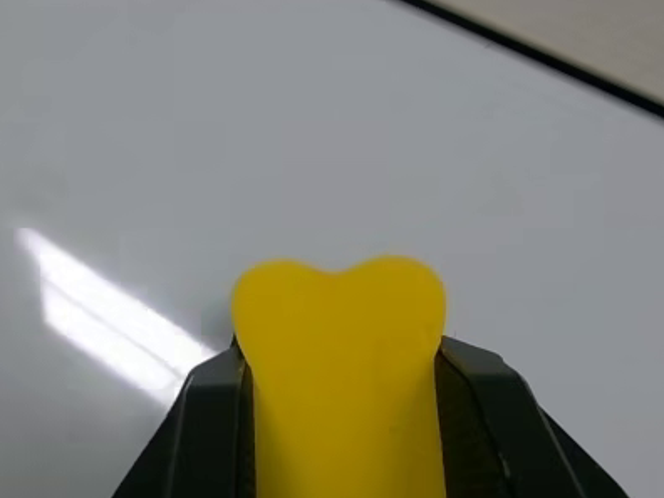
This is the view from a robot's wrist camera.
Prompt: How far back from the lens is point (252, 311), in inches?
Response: Estimated at 3.8 in.

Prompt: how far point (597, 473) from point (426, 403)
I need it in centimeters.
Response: Around 2.8 cm, point to point.

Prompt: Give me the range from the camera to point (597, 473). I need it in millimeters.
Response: Somewhere near 69 mm.

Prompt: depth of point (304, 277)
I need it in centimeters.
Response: I'd estimate 9.9 cm.

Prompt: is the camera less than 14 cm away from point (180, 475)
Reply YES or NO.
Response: YES

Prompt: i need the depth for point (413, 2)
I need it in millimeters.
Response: Roughly 163 mm from the viewpoint.

